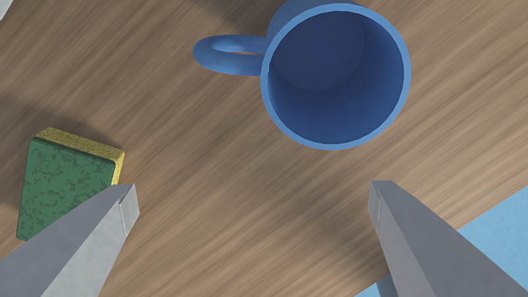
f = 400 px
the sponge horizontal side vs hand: left
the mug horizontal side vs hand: right
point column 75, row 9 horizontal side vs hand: left
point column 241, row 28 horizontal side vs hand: left
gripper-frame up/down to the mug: 19 mm up
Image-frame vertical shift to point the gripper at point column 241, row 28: up
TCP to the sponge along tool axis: 109 mm
